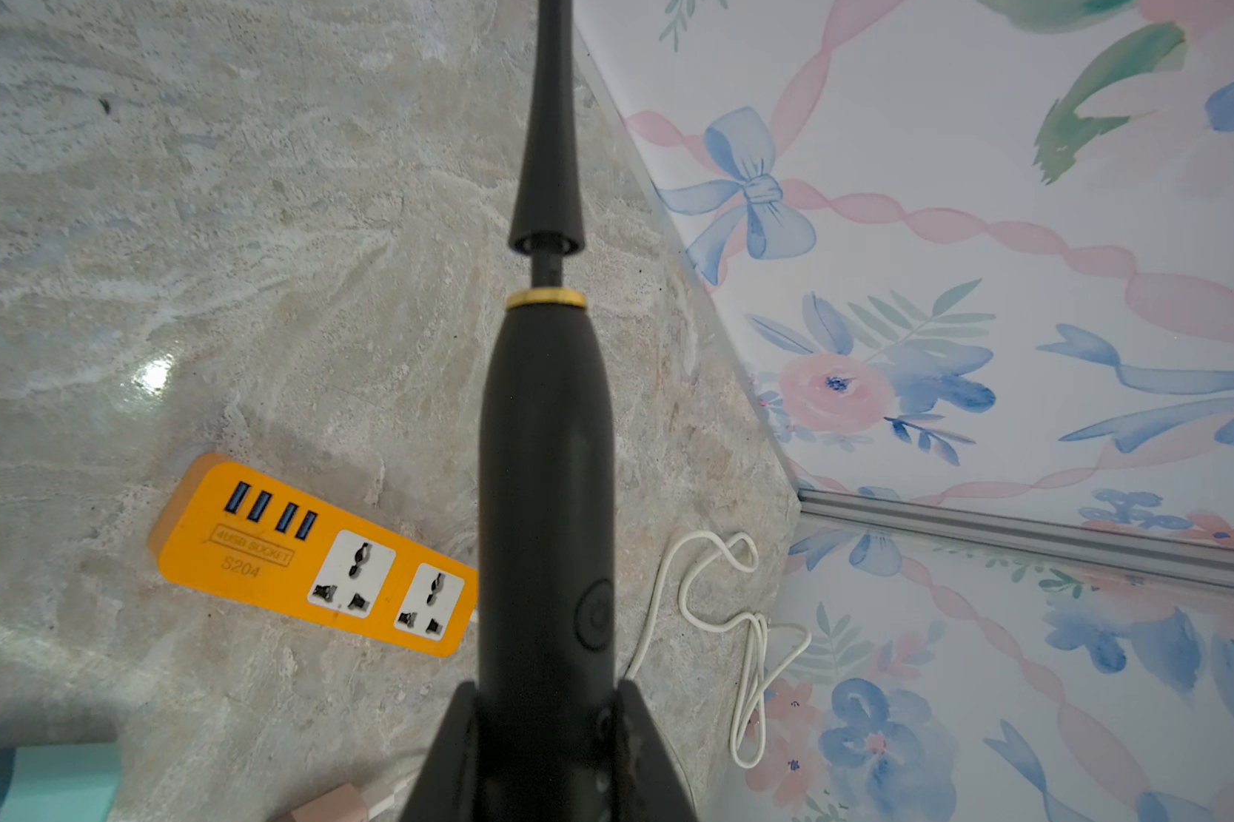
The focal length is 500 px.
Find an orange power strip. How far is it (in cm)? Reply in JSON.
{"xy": [255, 543], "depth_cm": 21.4}
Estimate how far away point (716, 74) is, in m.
0.376
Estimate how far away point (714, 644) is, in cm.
57.3
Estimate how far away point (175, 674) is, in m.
0.222
